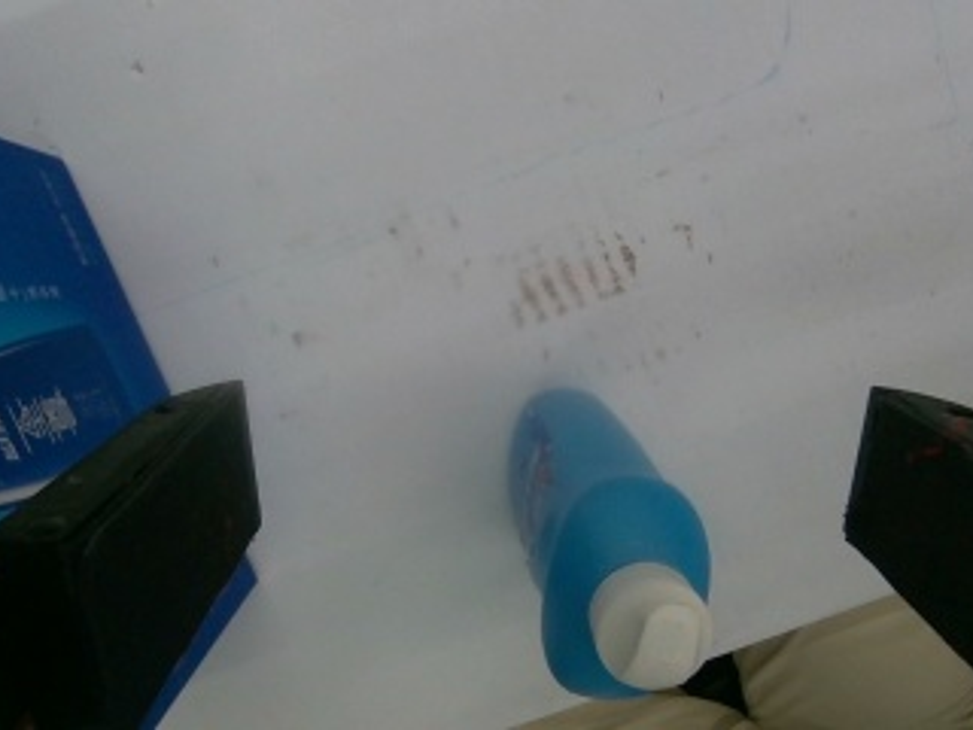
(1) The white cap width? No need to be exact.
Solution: 3 cm
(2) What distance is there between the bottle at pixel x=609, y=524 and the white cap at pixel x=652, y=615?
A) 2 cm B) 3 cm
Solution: B
